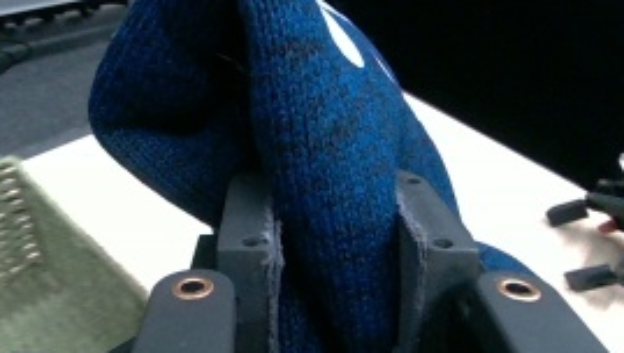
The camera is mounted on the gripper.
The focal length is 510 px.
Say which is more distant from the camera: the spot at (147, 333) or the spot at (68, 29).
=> spot at (68, 29)
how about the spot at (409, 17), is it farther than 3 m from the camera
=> no
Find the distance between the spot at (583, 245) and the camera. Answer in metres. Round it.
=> 0.57
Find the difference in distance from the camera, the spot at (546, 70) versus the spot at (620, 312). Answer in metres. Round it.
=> 0.58
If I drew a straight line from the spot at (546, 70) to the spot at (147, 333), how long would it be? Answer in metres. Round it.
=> 1.17
